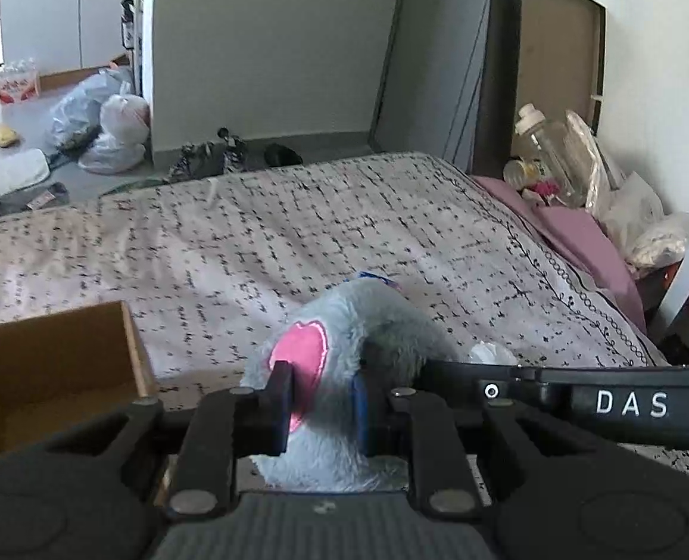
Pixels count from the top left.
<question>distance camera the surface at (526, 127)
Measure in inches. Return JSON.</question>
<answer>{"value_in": 31.2}</answer>
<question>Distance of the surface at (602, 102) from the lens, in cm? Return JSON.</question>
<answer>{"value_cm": 92.4}</answer>
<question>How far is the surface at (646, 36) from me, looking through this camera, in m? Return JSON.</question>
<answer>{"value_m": 0.744}</answer>
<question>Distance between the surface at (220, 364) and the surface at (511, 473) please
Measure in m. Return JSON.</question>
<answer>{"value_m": 0.363}</answer>
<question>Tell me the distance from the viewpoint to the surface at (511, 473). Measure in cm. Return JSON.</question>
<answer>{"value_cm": 7.2}</answer>
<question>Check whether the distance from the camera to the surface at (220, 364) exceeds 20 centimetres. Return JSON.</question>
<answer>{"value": true}</answer>
